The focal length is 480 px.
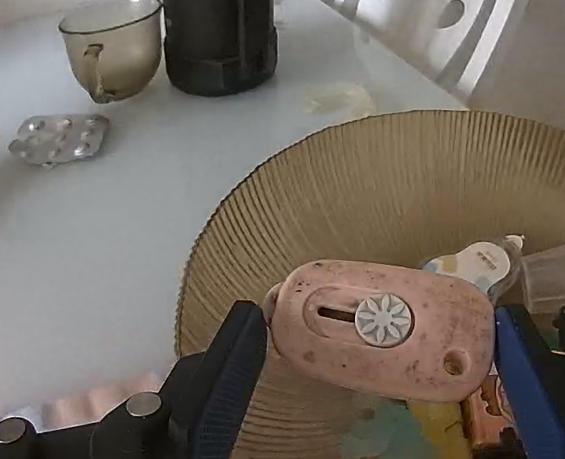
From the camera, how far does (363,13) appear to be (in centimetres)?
72.0

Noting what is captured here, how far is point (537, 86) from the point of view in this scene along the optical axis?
1247 millimetres

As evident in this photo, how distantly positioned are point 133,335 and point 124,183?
0.458ft

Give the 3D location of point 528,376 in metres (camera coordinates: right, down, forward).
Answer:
(0.048, 0.031, 0.085)

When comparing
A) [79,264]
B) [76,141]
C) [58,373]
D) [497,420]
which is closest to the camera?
[497,420]

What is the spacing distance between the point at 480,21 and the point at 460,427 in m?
0.493

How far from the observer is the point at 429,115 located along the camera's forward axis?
0.263 metres

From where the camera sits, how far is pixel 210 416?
0.085 m

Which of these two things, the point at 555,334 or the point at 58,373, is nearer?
the point at 555,334

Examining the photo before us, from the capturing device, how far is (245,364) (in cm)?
10.6

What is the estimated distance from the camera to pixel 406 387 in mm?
112

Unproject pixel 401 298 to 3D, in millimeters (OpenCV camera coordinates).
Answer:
(30, 18, 118)

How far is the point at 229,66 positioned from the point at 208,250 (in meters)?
0.270

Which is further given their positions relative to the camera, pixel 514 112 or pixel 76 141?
pixel 514 112

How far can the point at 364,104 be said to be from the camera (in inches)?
16.25

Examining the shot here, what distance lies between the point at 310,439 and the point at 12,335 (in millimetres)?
185

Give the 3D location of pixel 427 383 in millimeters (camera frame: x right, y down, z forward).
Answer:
(34, 38, 109)

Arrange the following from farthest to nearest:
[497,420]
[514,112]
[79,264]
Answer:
1. [514,112]
2. [79,264]
3. [497,420]

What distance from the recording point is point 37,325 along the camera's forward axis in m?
0.256

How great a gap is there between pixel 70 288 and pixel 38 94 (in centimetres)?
30.3

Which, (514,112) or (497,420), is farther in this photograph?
(514,112)

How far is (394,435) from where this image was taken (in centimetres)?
18.0

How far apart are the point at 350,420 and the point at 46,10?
0.822 m
